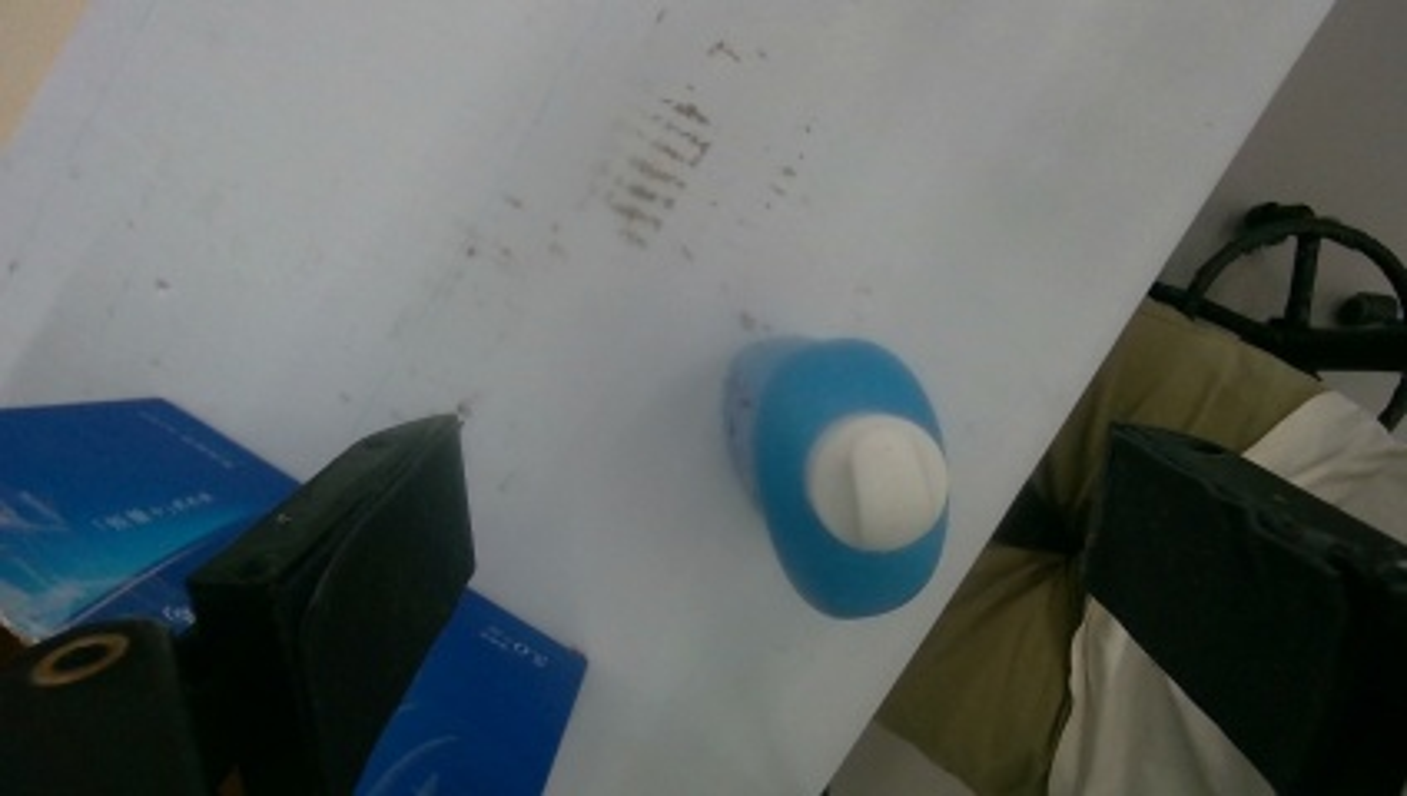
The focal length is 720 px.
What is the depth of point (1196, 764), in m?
0.418
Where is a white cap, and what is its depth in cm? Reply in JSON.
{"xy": [877, 469], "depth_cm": 16.1}
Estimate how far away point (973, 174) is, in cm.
35.4
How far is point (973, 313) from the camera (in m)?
0.358
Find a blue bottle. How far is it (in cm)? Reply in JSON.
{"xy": [827, 412], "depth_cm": 18.1}
